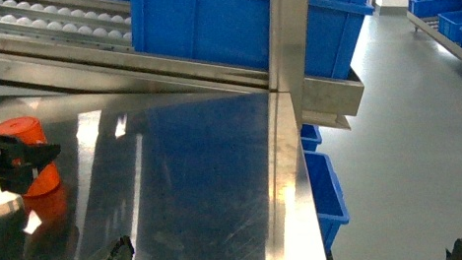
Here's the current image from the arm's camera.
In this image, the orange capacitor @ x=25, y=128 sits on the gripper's left.
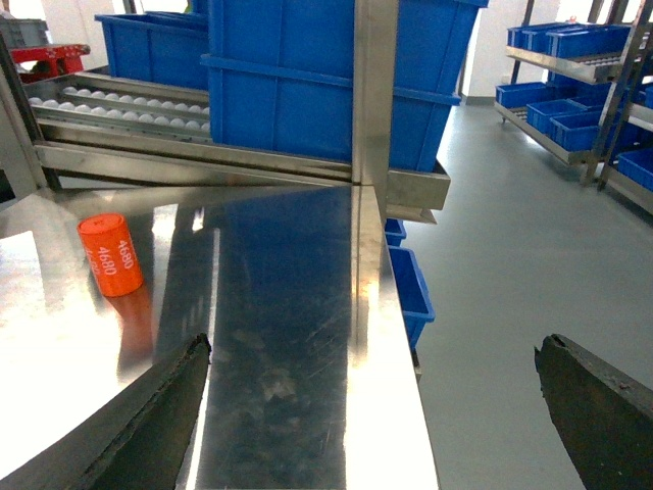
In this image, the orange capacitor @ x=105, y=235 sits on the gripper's left.
